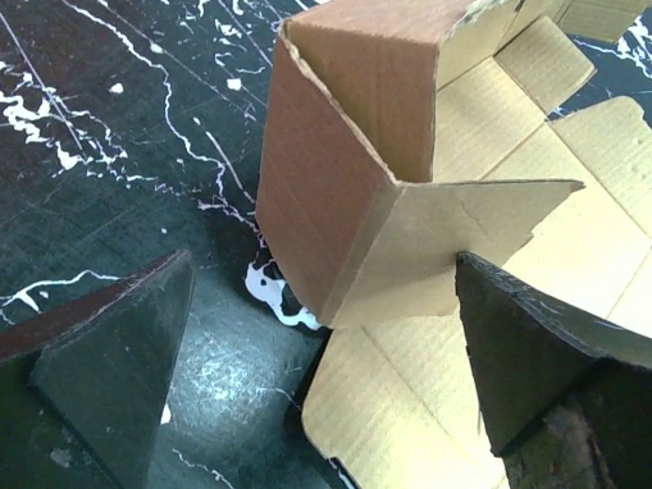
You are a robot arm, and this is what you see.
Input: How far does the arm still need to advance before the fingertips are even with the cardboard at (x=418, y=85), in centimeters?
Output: 0.6 centimeters.
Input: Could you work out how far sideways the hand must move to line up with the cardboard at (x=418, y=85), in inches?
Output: 0.8 inches right.
